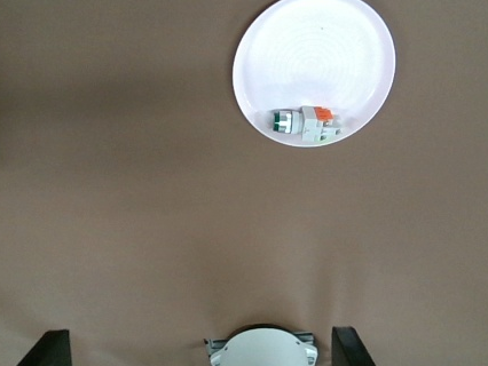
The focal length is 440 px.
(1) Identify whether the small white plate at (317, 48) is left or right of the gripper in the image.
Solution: right
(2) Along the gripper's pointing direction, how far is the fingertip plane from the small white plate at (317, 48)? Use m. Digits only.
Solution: 0.361
